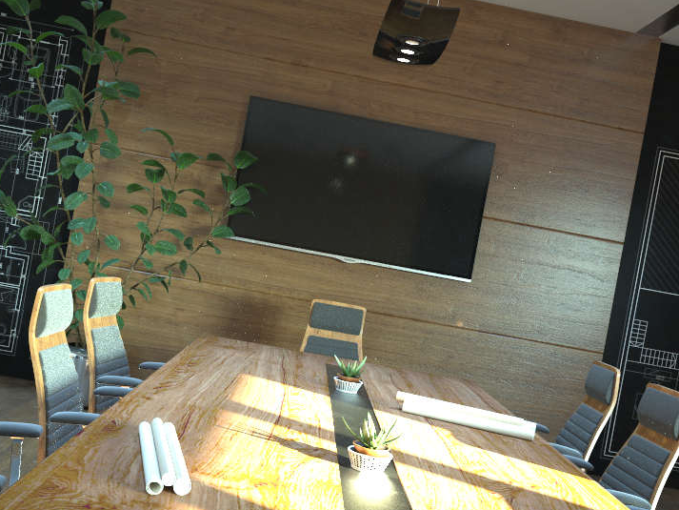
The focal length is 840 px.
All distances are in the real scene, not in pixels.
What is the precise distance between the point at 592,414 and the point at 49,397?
286 cm

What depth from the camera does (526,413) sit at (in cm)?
697

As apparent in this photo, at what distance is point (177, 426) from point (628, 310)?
17.1 ft

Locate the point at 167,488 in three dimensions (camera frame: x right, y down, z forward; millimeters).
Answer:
(-437, 592, 2148)

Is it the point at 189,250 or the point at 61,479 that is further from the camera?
the point at 189,250

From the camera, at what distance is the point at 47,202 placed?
6.92 m

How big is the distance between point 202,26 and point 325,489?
523 centimetres

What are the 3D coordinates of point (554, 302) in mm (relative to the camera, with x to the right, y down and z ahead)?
(1793, 397, 6969)

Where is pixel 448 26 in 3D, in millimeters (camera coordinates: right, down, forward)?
(493, -1037, 3827)

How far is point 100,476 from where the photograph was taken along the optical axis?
2154 mm

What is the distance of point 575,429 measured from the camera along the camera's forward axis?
15.4ft

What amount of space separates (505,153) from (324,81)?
1.60 metres

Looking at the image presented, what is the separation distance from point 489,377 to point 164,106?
3.45m

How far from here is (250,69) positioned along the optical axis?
6.87m

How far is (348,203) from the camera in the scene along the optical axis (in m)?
6.83

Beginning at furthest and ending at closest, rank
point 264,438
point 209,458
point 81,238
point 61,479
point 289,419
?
point 81,238 > point 289,419 > point 264,438 > point 209,458 > point 61,479

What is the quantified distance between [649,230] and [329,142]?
2814 mm

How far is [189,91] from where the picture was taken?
6852mm

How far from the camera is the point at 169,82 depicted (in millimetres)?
6847

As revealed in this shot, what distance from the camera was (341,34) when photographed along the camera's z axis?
6892mm

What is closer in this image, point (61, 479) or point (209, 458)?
point (61, 479)

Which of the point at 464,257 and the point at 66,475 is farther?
the point at 464,257

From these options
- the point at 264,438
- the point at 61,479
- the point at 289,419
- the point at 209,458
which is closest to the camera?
the point at 61,479
